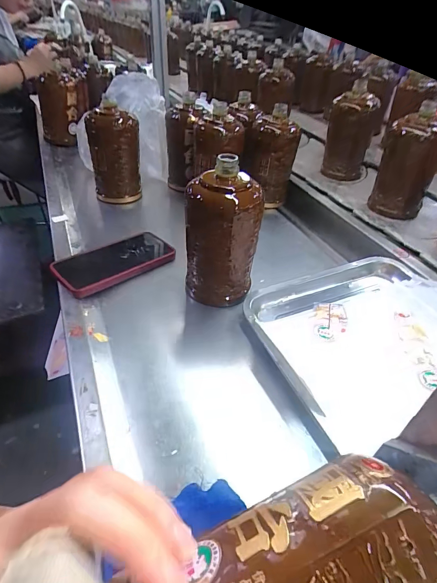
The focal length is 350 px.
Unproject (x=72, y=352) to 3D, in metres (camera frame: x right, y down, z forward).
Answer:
(-0.166, 0.069, 0.397)

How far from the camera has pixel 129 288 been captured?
0.496 metres

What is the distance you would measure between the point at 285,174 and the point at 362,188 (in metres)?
0.202

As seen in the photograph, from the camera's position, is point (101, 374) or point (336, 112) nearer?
point (101, 374)

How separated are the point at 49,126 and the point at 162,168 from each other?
37.2 cm

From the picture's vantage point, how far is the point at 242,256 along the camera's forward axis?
42.3 cm

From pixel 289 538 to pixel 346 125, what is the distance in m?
0.749

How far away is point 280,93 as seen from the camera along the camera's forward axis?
0.911 meters

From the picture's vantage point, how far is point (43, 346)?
106.6cm

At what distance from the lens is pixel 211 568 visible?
0.152 metres

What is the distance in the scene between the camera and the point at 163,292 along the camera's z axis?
501 mm

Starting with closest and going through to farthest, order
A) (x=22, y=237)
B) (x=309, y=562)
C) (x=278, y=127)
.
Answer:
1. (x=309, y=562)
2. (x=278, y=127)
3. (x=22, y=237)

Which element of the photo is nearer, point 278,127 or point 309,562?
point 309,562

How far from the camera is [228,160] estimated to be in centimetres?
39.2

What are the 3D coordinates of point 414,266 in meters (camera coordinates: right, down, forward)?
(0.287, -0.037, 0.513)

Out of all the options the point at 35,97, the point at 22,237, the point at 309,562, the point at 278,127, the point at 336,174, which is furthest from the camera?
the point at 22,237

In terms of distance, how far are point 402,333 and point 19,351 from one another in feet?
3.458

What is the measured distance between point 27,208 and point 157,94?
1.579 meters

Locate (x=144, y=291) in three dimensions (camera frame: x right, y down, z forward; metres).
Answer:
(-0.106, 0.000, 0.500)

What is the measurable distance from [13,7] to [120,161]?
892 mm

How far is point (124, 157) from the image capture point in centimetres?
65.6

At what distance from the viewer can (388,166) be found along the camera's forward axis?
1.997 ft

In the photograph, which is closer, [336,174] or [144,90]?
[144,90]
